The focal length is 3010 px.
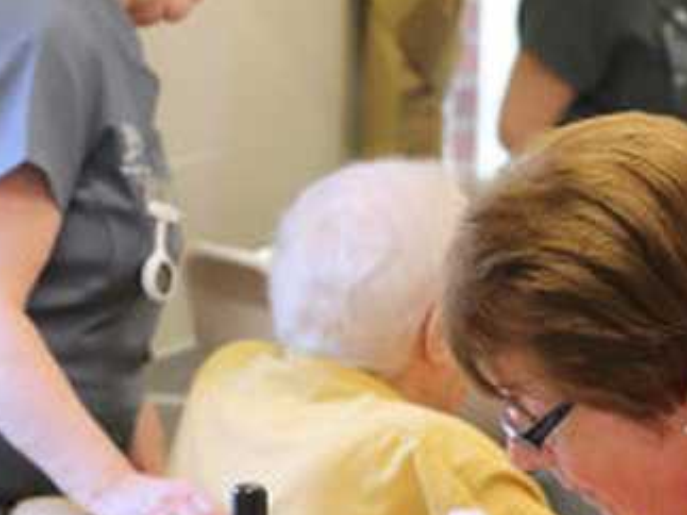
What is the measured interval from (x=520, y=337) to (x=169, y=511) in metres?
1.13

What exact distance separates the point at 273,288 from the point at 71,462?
0.93ft

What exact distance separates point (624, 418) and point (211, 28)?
248cm

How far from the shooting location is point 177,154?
423 centimetres

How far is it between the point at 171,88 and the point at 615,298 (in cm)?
246

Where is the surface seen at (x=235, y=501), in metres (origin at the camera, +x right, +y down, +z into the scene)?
(-0.09, 0.20, 2.43)

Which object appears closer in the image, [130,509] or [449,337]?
[449,337]

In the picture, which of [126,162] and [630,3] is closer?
[126,162]

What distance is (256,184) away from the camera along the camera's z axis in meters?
4.30

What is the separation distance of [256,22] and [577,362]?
8.31 feet

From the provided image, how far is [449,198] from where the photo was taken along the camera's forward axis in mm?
3064

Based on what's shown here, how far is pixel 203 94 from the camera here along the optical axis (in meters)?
4.28

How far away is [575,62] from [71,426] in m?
1.24

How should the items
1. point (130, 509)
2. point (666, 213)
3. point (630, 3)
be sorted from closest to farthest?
point (666, 213) → point (130, 509) → point (630, 3)

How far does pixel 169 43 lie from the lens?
4230 millimetres

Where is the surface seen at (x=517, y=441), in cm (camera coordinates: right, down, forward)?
(11, 12, 192)

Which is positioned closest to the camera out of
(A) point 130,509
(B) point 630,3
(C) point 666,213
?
(C) point 666,213

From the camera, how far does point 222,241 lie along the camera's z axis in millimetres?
4274

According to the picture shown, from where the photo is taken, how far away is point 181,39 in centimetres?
425

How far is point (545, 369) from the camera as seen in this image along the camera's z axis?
72.7 inches

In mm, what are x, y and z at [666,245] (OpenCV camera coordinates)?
(194, -7, 1808)

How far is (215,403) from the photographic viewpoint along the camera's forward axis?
3079 mm
